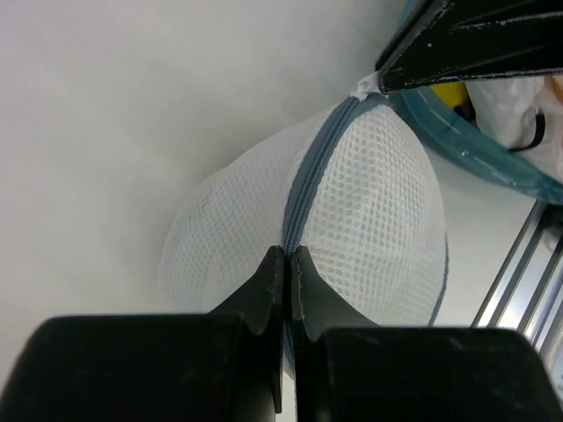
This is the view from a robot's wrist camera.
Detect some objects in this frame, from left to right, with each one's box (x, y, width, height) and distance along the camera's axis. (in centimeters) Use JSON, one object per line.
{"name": "teal plastic basket", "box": [391, 87, 172, 117], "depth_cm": 27.6}
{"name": "white plastic bag", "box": [466, 76, 78, 73], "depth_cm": 24.8}

